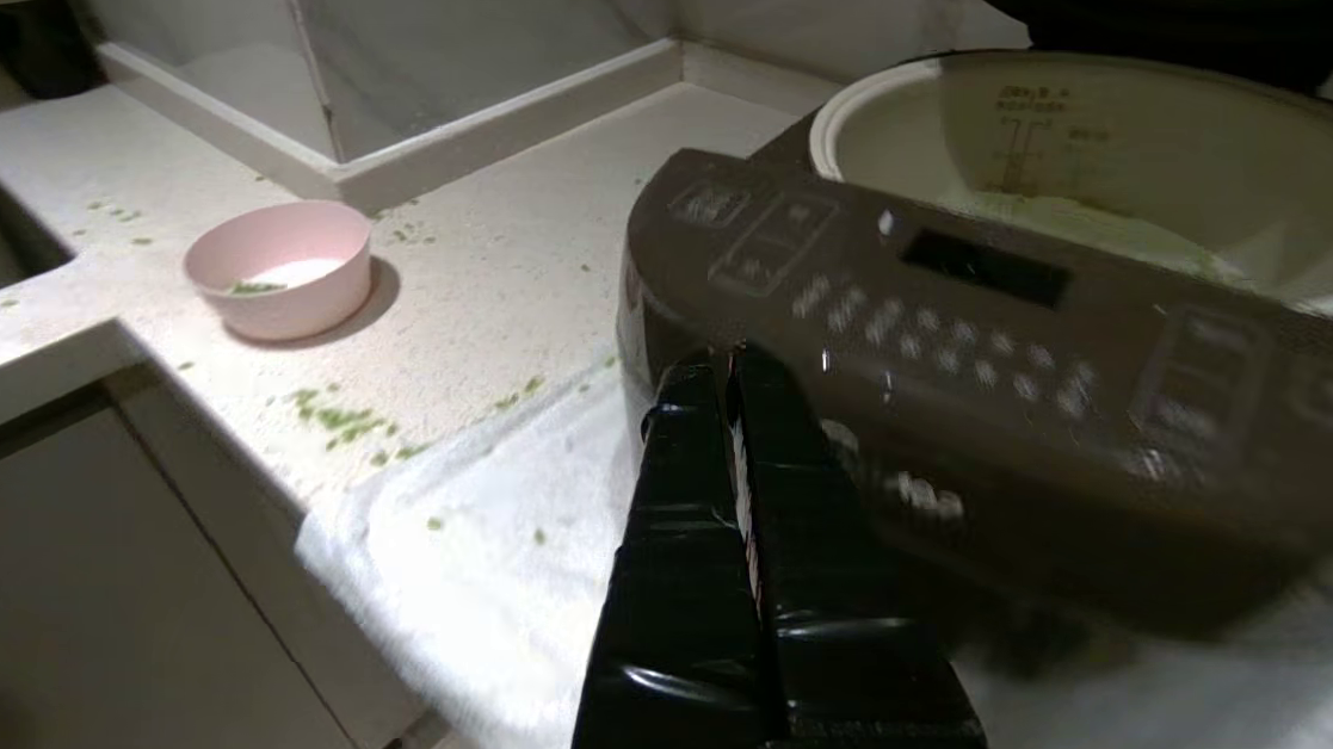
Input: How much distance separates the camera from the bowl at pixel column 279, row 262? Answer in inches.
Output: About 22.1 in.
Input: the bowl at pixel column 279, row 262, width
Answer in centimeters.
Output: About 12.2 cm.
